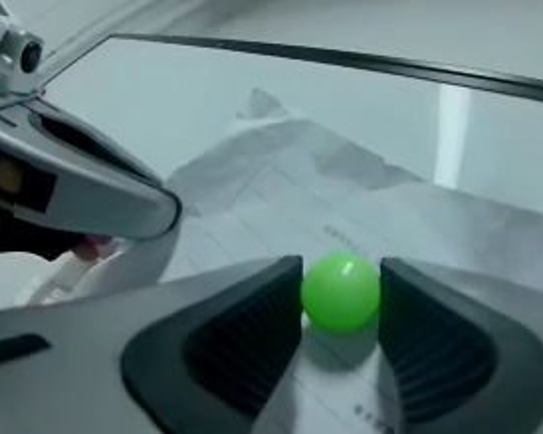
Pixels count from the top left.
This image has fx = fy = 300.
please estimate depth for the green magnet seen at x=339, y=292
~5 inches
Along the optical axis, what's the offset from the spot at pixel x=226, y=86 to the spot at pixel x=274, y=0?
~57 inches
which one is more distant the spot at pixel x=538, y=92 or the spot at pixel x=440, y=76
the spot at pixel x=440, y=76
What's the depth of the spot at pixel x=506, y=100 in this frame?
~5 inches
Tell me how far into the scene the spot at pixel x=391, y=169 sits, measured from the camera.
~6 inches
Find the distance between the spot at pixel x=401, y=111 and the camera.
~6 inches
